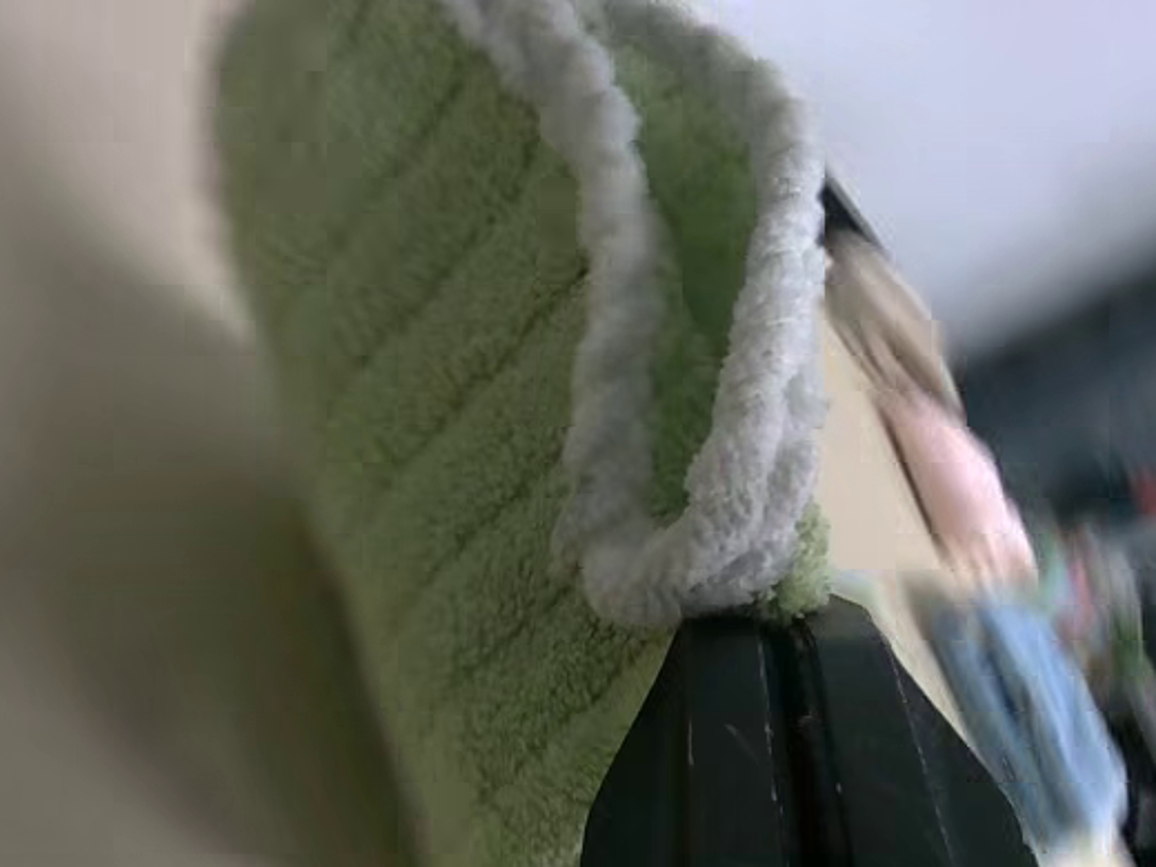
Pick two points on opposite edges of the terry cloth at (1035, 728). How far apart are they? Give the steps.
Real span ≈ 13.8 cm
Opposite edges: (978, 602), (1085, 837)
Span in the image = sqrt((1085 - 978)^2 + (837 - 602)^2) = 258 px
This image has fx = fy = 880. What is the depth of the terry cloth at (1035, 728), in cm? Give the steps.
Distance from the camera = focal length * real span / span in the image = 880 * 13.8 / 258 = 47.1 cm
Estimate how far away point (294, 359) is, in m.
0.135
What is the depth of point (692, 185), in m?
0.102
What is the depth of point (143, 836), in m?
0.114
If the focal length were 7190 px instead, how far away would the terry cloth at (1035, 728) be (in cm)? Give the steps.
Distance from the camera = focal length * real span / span in the image = 7190 * 13.8 / 258 = 384.6 cm
